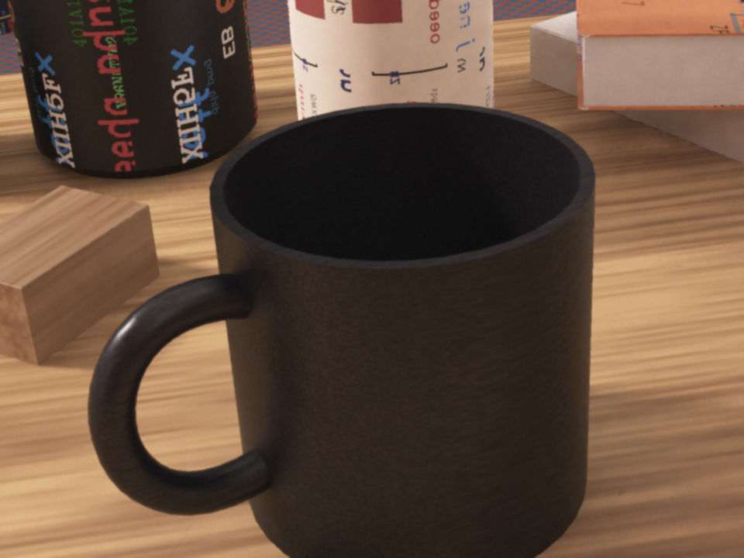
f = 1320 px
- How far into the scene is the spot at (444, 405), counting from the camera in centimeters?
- 27.2 centimeters.
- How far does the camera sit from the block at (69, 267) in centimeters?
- 39.0 centimeters.
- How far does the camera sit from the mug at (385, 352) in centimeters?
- 26.5 centimeters.
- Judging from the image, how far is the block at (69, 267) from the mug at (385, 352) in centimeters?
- 15.6 centimeters.
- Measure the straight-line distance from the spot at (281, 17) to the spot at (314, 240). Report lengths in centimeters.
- 295.8 centimeters.
